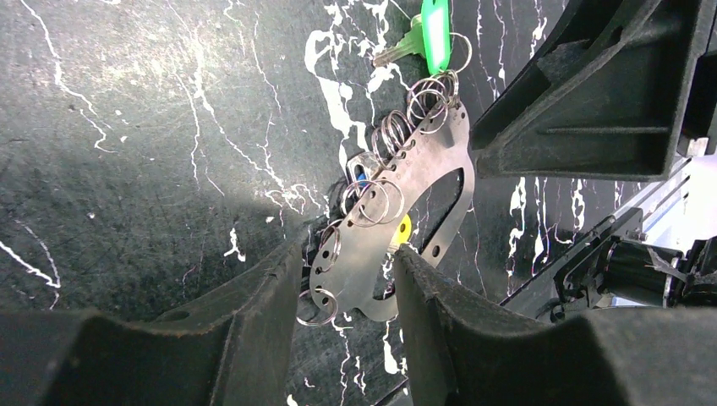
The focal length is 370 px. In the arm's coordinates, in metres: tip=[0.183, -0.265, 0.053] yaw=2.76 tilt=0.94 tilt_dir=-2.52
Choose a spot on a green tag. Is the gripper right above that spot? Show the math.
Green tag: pixel (439, 29)
Going straight down, the gripper lands at: (300, 234)
Gap right in the picture ~ 0.078 m
Gap up in the picture ~ 0.107 m
Picture right, in the arm's axes = (cos(yaw), sin(yaw)) = (cos(2.76), sin(2.76)) = (-0.928, 0.372)
Picture up, in the arm's axes = (-sin(yaw), cos(yaw)) = (-0.372, -0.928)
Move = gap right * picture right + gap up * picture up = 0.078 * (-0.928, 0.372) + 0.107 * (-0.372, -0.928) = (-0.112, -0.070) m
Goal = tip + move = (0.183, -0.265) + (-0.112, -0.070) = (0.071, -0.335) m
Length of the move = sqrt((-0.112)**2 + (-0.070)**2) = 0.132 m
Lined up (within 0.02 m)? 0.132 >= 0.02, so no
